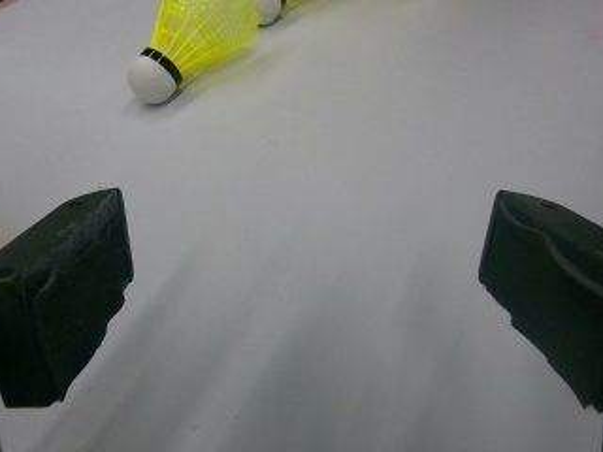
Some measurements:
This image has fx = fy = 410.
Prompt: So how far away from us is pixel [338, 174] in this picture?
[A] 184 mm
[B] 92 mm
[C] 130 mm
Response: [A] 184 mm

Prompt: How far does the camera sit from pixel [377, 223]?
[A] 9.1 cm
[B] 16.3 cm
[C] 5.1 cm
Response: [B] 16.3 cm

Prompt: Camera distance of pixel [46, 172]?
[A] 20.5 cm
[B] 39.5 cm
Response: [A] 20.5 cm

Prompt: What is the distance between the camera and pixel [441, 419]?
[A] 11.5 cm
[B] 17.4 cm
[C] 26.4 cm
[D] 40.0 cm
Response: [A] 11.5 cm

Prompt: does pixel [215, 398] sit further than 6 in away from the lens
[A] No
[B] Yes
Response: [A] No

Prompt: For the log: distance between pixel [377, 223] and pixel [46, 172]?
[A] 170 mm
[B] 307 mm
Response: [A] 170 mm

